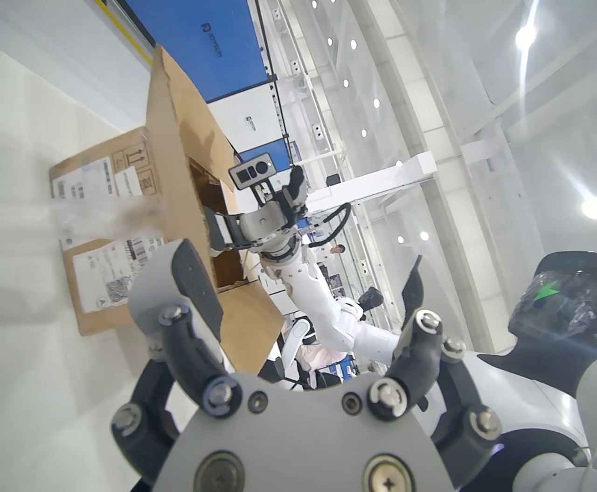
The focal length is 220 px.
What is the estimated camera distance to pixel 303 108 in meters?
5.75

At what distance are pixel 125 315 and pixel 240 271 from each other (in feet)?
0.69

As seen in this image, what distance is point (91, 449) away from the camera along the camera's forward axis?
8.86 inches

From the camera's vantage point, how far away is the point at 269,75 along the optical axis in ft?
8.93

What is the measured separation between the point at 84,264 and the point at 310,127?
21.084 feet

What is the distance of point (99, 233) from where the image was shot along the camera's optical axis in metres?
0.26

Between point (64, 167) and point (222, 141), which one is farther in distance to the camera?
point (222, 141)

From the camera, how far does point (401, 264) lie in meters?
6.14

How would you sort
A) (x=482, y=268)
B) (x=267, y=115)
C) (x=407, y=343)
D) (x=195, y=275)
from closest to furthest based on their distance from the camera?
1. (x=407, y=343)
2. (x=195, y=275)
3. (x=267, y=115)
4. (x=482, y=268)

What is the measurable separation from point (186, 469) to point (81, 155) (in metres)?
0.38

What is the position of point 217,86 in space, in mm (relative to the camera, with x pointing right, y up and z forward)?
(-1087, 1991, 2677)

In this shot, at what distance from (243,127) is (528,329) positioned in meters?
4.01

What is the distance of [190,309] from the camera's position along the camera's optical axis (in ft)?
0.25

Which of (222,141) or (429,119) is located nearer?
(222,141)

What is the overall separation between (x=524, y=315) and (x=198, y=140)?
701 millimetres

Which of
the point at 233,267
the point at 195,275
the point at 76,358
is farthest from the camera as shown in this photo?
the point at 233,267

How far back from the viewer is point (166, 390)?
7.5 centimetres

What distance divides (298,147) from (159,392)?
642.6cm

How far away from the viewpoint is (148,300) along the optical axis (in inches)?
2.98

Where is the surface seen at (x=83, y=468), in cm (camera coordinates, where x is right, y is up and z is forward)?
(-24.3, -24.4, 20.8)

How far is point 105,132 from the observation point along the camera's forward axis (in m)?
0.39

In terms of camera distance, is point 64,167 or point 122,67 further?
point 122,67

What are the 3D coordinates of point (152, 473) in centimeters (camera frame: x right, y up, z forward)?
(-4.1, -6.1, 5.4)
